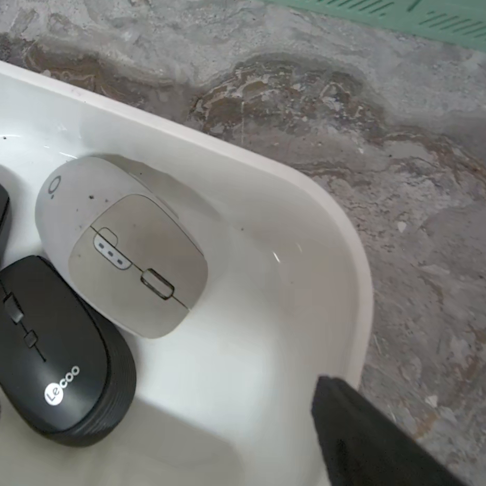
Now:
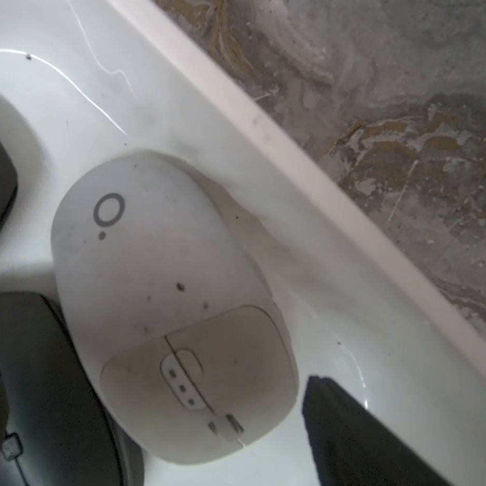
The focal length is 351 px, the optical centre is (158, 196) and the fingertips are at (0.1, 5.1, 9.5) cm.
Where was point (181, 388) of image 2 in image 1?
[109, 253]
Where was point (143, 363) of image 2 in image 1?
[84, 247]
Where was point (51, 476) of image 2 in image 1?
[58, 350]
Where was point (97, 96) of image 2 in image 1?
[42, 140]
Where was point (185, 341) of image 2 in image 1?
[101, 223]
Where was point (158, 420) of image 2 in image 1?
[108, 285]
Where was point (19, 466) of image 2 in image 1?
[38, 349]
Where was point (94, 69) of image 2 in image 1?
[37, 126]
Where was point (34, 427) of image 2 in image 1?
[42, 325]
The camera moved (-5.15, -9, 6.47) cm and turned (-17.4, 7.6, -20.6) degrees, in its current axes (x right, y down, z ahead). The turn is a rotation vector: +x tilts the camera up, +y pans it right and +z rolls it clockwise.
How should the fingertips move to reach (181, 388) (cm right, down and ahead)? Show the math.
Match in image 1: (109, 253)
Lens distortion: small
Corrected for the turn = (109, 253) rotated by (17.4, -7.6, 20.6) degrees = (62, 117)
Parallax in y = 117 - 388 = -271 px
Pixels from centre = 117 - 196 = -79 px
Depth = (focal length · move down - pixels from centre · move ahead) / parallax = (351 · (-9) - (-79) · 6.47) / (-271) = (-3159 - (-511.13)) / (-271) = -2647.87 / (-271) = 9.8 cm
Right of the camera ≈ 0.7 cm
Down from the camera ≈ 5.0 cm
From the fingertips = (right, down, depth) - fingertips = (0.7, 5.0, 9.8) - (0.1, 5.1, 9.5) = (0.6, -0.1, 0.3) cm
Between the fingers? yes
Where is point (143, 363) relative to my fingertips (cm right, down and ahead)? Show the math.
Match in image 1: (84, 247)
Lens distortion: small
Corrected for the turn = (84, 247) rotated by (17.4, -7.6, 20.6) degrees = (38, 102)
Parallax in y = 102 - 363 = -261 px
Pixels from centre = 102 - 196 = -94 px
Depth = (focal length · move down - pixels from centre · move ahead) / parallax = (351 · (-9) - (-94) · 6.47) / (-261) = (-3159 - (-608.18)) / (-261) = -2550.82 / (-261) = 9.8 cm
Right of the camera ≈ -0.4 cm
Down from the camera ≈ 4.3 cm
From the fingertips = (right, down, depth) - fingertips = (-0.4, 4.3, 9.8) - (0.1, 5.1, 9.5) = (-0.5, -0.8, 0.3) cm
Between the fingers? maybe
